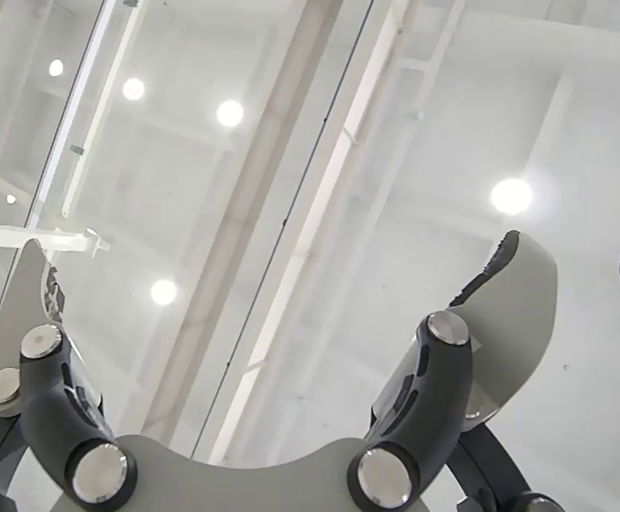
Question: Report the depth value at the point at (x=419, y=90). Report lengths in meters.
Answer: 3.15 m.

Question: Distance from the point at (x=522, y=179) to the point at (x=52, y=91)? Report lengths in meters.
Answer: 4.76 m.

Question: Given the point at (x=531, y=37) and the point at (x=52, y=91), return the one farther from the camera.
Answer: The point at (x=52, y=91).

